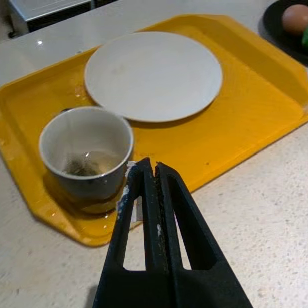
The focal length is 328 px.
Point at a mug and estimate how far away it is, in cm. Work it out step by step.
Position in the image: (86, 150)
Edge pixels: (85, 107), (85, 201)
Size in pixels = 201 − 107 = 94 px
True size ≈ 9.7 cm
Depth = focal length × true size / size in pixels = 328 × 9.7 / 94 = 33.8 cm
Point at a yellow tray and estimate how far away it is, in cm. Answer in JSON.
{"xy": [253, 100], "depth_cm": 47.5}
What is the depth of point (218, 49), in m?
0.547
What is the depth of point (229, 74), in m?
0.508
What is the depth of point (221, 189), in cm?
39.3
